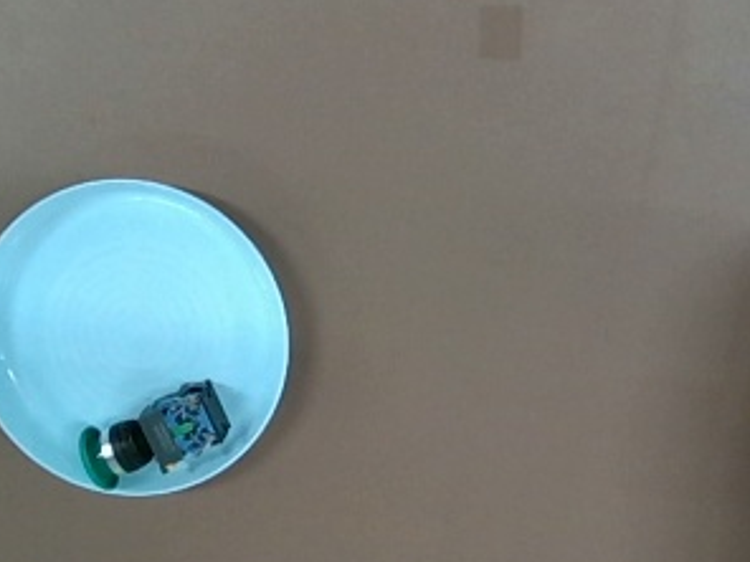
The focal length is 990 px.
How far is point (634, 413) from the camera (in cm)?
57.2
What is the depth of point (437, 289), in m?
0.57
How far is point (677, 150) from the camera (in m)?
0.55
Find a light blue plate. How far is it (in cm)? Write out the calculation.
Pixel: (120, 292)
Edges: (129, 181), (129, 494)
Apparent span = 494 − 181 = 313 px
Real span ≈ 18.1 cm
Depth = focal length × real span ÷ apparent span = 990 × 18.1 ÷ 313 = 57.2 cm
